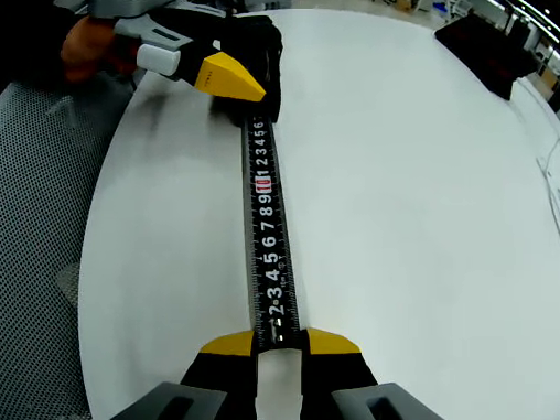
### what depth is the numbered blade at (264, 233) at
About 4.9 in

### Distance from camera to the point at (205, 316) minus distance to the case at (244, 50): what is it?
About -1.0 in

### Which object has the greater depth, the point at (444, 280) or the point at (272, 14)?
The point at (272, 14)

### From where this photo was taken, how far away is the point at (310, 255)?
About 5.7 in

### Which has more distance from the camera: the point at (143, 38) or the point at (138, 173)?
The point at (138, 173)

